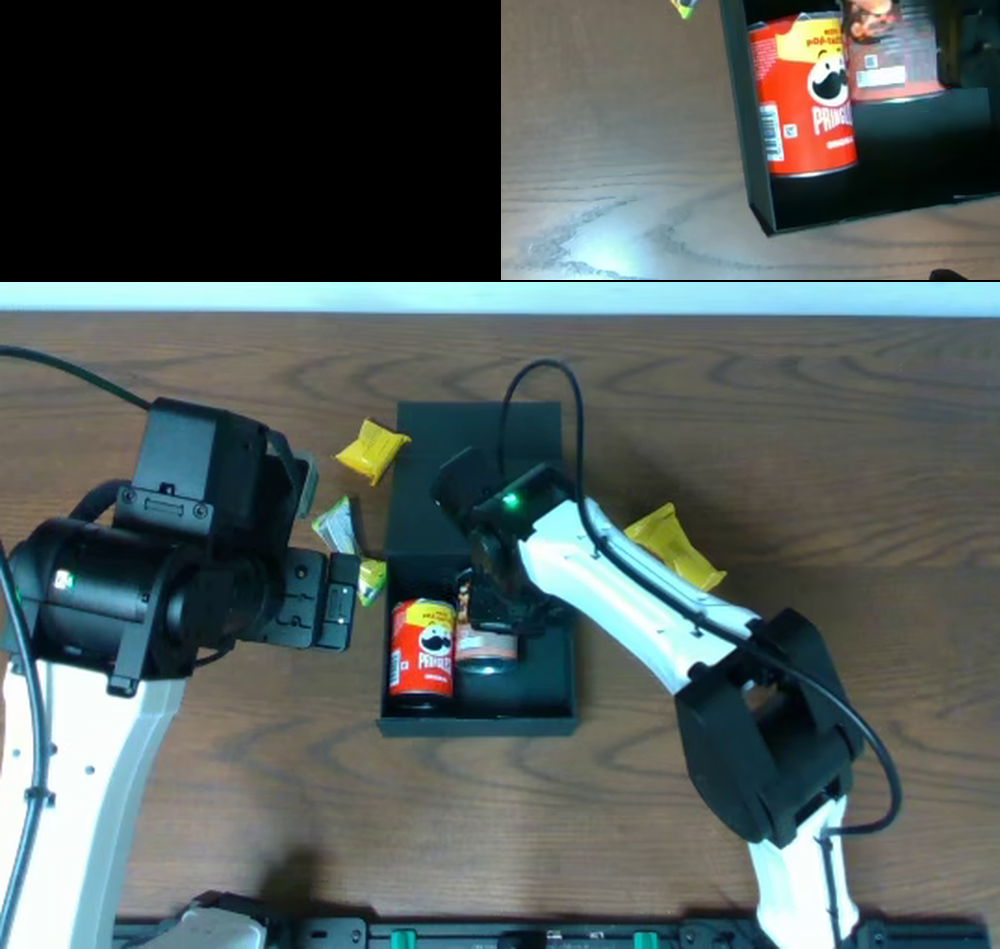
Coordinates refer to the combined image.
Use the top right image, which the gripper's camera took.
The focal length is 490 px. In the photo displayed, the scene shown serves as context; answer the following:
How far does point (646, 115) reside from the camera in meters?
0.369

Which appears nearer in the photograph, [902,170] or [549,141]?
[549,141]

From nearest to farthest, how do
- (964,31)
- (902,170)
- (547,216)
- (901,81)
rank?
(964,31)
(901,81)
(547,216)
(902,170)

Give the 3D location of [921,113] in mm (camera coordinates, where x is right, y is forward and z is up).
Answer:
(131, 397, 22)

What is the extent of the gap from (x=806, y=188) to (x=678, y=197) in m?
0.097

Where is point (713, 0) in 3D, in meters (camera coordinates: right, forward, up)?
(-0.029, 0.368, 0.105)

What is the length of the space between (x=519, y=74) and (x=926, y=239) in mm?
342

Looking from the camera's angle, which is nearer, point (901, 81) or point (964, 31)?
point (964, 31)

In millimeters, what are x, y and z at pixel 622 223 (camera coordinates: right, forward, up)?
(-99, 374, -64)

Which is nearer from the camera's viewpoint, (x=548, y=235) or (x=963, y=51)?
(x=963, y=51)

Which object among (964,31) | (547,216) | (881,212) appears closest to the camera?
(964,31)

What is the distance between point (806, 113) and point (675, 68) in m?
0.112

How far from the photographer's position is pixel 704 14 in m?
0.368

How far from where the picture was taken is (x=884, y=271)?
40.8 centimetres

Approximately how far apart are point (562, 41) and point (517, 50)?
3.5cm

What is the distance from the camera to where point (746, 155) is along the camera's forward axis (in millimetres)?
366

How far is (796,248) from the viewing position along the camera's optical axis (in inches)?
15.58

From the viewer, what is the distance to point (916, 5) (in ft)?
0.997

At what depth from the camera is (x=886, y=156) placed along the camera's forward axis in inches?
15.60

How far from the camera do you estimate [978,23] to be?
0.238 metres

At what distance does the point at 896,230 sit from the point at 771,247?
0.100m

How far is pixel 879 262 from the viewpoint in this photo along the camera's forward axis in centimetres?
40.6
